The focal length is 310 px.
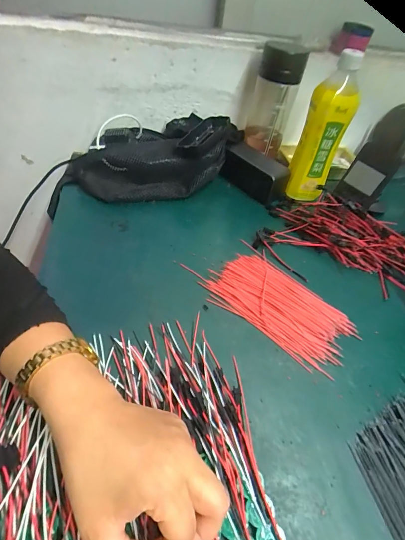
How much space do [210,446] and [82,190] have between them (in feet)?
1.417

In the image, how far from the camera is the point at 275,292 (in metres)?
0.388

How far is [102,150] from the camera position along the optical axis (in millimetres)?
513

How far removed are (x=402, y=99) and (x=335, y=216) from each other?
324 mm

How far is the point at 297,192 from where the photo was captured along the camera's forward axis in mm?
547

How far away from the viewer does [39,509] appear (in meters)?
0.221

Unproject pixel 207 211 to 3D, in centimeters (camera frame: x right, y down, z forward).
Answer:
(0.8, -9.4, 50.6)

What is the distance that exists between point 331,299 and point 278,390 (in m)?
0.154

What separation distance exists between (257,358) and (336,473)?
0.118 meters

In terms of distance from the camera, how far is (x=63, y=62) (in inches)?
20.18

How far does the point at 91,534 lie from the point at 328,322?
29.4 cm

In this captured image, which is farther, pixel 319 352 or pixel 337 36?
pixel 337 36

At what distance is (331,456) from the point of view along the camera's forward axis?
10.86 inches

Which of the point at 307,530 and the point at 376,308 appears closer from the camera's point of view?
the point at 307,530

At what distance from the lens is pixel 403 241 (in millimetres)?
462

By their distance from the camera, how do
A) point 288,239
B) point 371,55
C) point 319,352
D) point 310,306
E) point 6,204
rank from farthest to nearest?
1. point 6,204
2. point 371,55
3. point 288,239
4. point 310,306
5. point 319,352

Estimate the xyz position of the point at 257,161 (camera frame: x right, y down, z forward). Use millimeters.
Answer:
(91, -180, 522)

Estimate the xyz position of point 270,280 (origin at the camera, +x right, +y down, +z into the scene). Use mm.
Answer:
(86, 13, 400)

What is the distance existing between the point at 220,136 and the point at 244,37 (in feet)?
0.529

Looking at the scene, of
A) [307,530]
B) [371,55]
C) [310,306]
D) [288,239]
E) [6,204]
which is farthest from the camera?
[6,204]

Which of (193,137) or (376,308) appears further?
(193,137)

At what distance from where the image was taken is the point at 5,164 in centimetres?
62.9

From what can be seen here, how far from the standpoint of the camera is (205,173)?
1.715ft
